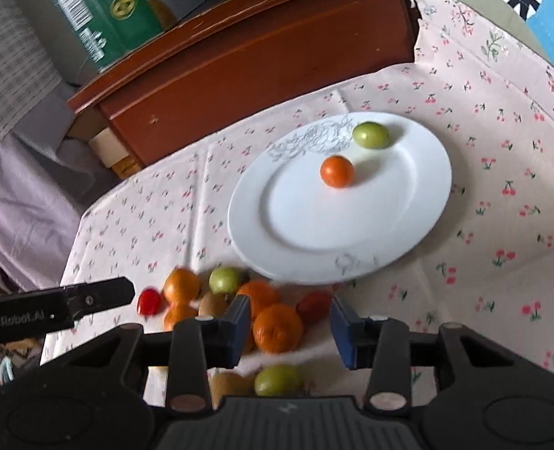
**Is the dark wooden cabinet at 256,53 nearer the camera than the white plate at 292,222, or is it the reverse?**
white plate

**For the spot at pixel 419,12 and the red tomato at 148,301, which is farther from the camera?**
spot at pixel 419,12

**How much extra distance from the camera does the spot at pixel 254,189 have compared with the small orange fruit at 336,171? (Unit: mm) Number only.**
48

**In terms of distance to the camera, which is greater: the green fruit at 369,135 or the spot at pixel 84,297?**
green fruit at 369,135

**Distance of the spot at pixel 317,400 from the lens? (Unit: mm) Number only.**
57

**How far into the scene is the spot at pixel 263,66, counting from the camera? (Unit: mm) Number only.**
400

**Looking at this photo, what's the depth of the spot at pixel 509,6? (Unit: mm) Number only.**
173

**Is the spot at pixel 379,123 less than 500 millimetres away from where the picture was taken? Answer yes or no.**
Yes

